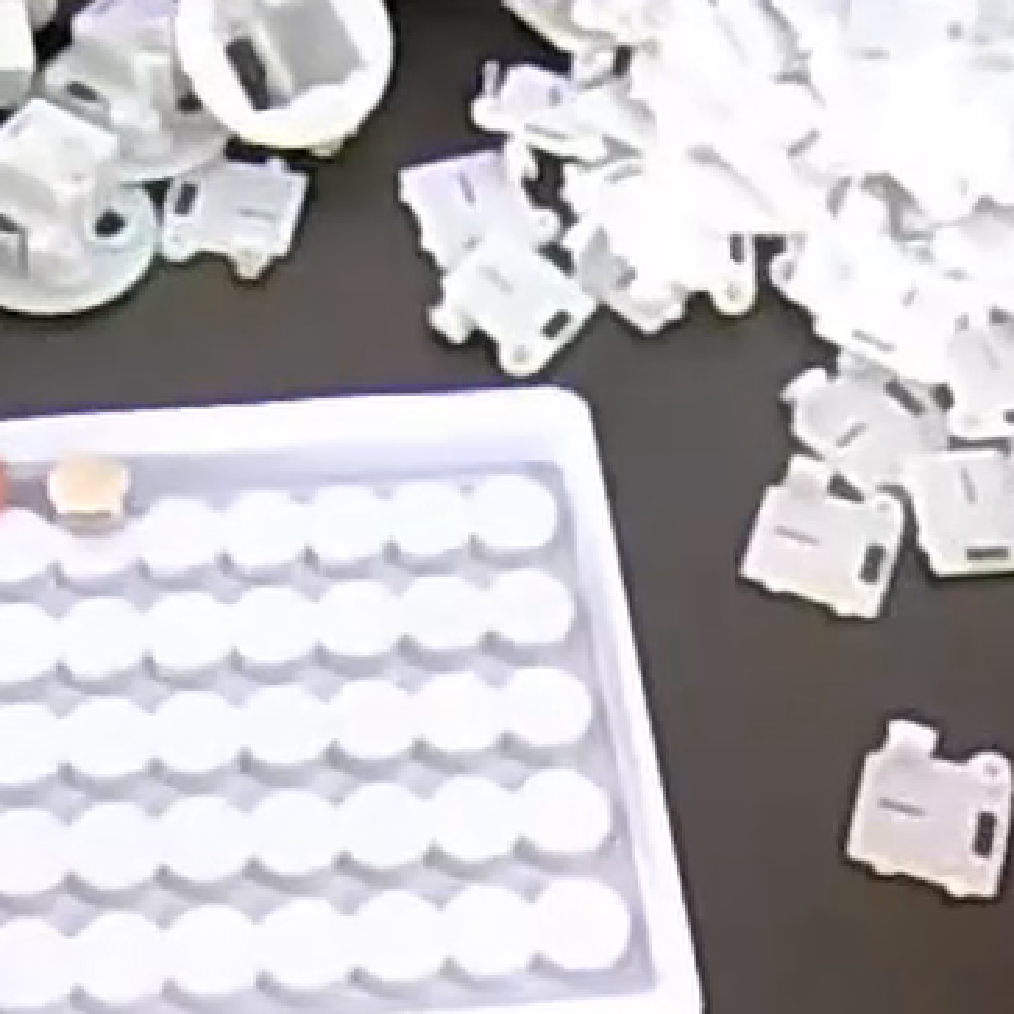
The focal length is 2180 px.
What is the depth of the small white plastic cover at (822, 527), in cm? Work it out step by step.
Opposite edges: (755, 514), (896, 564)
Physical span ≈ 2.2 cm
Apparent span = √((896 − 755)² + (564 − 514)²) = 150 px
Distance from the camera = focal length × physical span ÷ apparent span = 2180 × 2.2 ÷ 150 = 32.0 cm
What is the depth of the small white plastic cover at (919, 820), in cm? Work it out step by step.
Opposite edges: (856, 786), (1010, 832)
Physical span ≈ 2.2 cm
Apparent span = √((1010 − 856)² + (832 − 786)²) = 161 px
Distance from the camera = focal length × physical span ÷ apparent span = 2180 × 2.2 ÷ 161 = 29.8 cm
